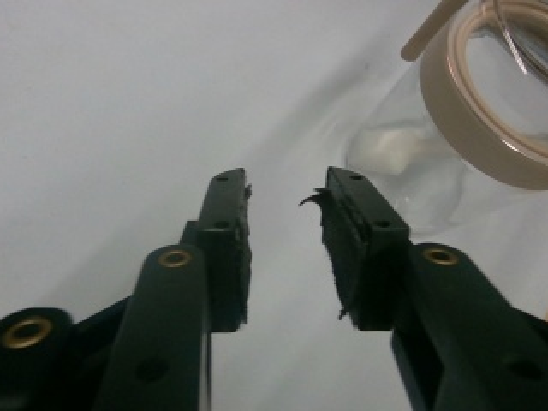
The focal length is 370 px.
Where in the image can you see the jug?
[488, 110]

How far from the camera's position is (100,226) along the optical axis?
0.17 meters

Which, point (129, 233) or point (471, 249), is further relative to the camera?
point (471, 249)

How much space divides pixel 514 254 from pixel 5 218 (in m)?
0.28

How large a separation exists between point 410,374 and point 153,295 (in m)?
0.05

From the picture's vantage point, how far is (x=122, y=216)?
0.580ft

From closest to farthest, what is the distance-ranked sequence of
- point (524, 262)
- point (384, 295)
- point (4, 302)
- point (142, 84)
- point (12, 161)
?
point (384, 295) < point (4, 302) < point (12, 161) < point (142, 84) < point (524, 262)

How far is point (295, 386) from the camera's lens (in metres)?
0.17

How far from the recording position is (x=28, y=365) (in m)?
0.05

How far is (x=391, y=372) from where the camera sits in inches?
7.29

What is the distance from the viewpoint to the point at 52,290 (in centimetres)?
15.9

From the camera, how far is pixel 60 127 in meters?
0.18

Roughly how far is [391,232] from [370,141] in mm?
146

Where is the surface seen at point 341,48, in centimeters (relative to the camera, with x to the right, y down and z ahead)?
(4.5, -10.4, 24.8)

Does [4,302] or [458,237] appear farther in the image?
[458,237]

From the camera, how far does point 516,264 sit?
8.86 inches

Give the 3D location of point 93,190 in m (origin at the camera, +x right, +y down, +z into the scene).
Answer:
(-0.088, -0.007, 0.178)

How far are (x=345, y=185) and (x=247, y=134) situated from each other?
0.394ft
